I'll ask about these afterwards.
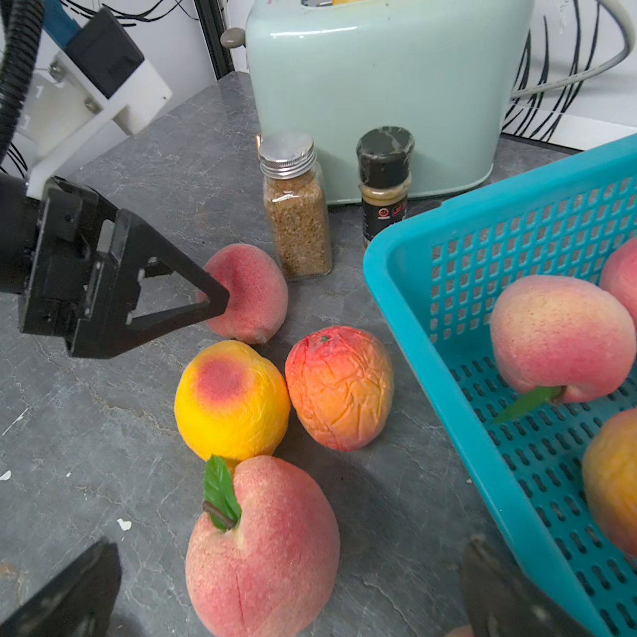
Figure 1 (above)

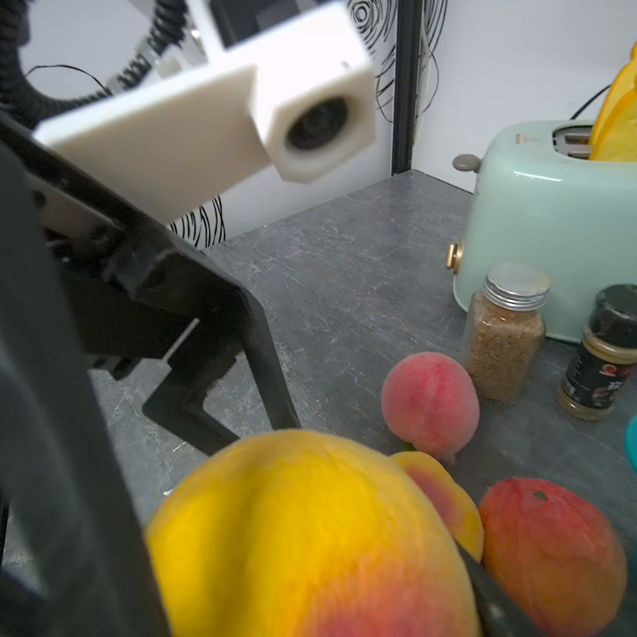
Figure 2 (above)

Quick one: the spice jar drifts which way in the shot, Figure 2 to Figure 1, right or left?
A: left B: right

A

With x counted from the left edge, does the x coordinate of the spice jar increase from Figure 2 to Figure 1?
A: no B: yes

A

